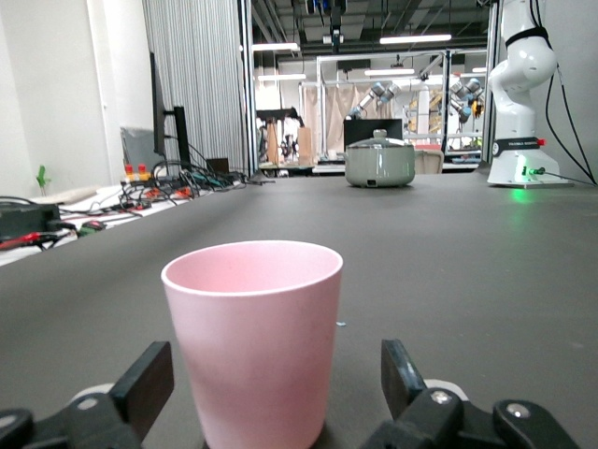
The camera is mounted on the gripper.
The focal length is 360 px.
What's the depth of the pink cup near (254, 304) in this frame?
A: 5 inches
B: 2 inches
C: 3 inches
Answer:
A: 5 inches
